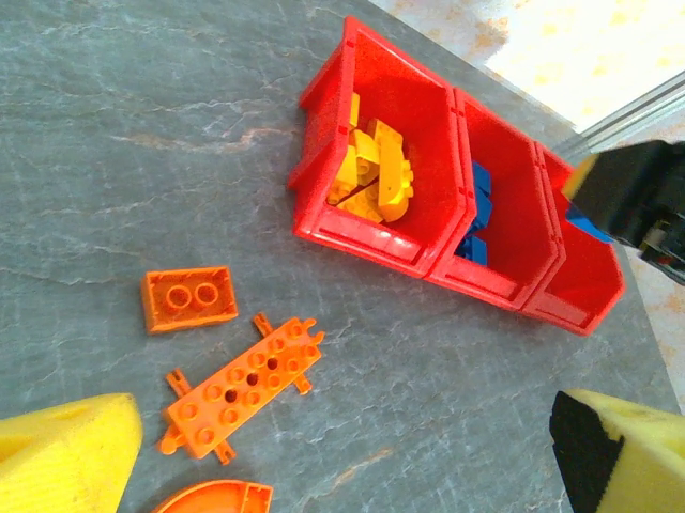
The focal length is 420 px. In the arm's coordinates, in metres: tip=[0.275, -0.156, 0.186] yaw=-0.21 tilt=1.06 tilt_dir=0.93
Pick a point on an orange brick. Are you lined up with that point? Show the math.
Orange brick: pixel (182, 298)
Going straight down, the gripper lands at: (161, 444)
Gap right in the picture: about -0.002 m
Gap up in the picture: about 0.078 m
Picture right, in the arm's axes = (cos(yaw), sin(yaw)) = (cos(-0.21), sin(-0.21)) = (0.978, -0.208)
Picture up, in the arm's axes = (-sin(yaw), cos(yaw)) = (0.208, 0.978)
Move = gap right * picture right + gap up * picture up = -0.002 * (0.978, -0.208) + 0.078 * (0.208, 0.978) = (0.014, 0.077) m
Target = tip + move = (0.275, -0.156) + (0.014, 0.077) = (0.289, -0.079) m
Distance to move = sqrt(0.014^2 + 0.077^2) = 0.078 m
Lined up (within 0.02 m)? 0.078 >= 0.02, so no
